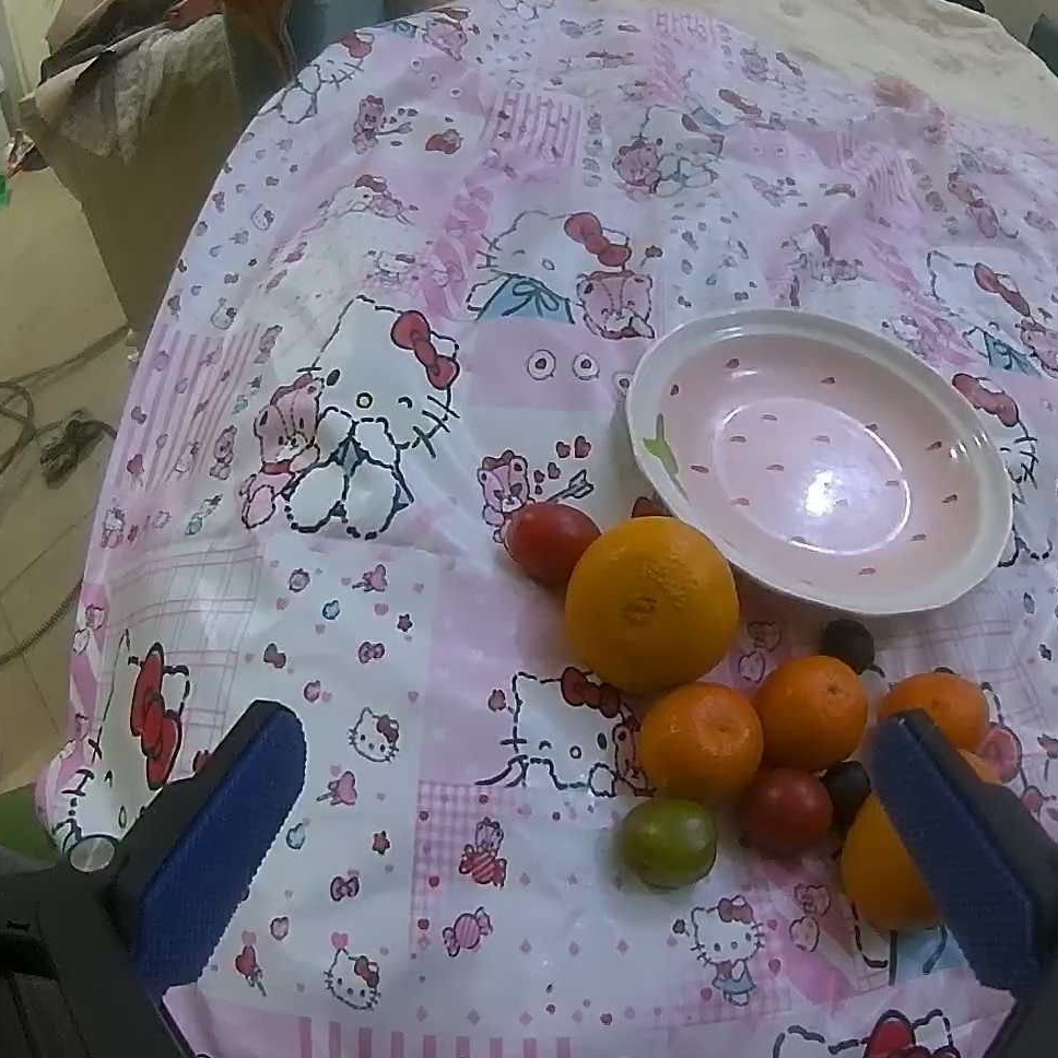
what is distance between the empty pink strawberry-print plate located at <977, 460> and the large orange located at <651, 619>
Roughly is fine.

21 centimeters

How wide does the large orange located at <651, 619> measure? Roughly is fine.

6 centimeters

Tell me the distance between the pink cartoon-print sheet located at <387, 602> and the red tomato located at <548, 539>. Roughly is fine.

7 centimeters

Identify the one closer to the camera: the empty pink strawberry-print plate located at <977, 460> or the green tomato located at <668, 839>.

the green tomato

